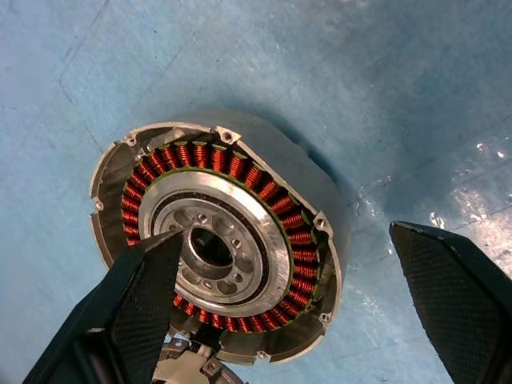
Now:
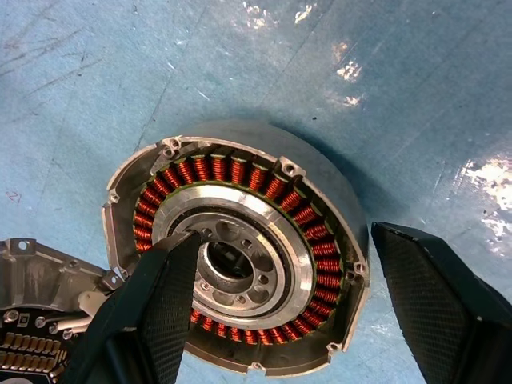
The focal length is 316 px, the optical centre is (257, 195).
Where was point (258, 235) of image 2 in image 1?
moved
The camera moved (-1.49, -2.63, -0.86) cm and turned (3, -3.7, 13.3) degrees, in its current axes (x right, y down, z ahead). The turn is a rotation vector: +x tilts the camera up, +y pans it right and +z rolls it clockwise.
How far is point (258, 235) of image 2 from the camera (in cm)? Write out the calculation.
Same point in image 1: it moved, so can't triangulate
Depth by eye ≈ 10.2 cm
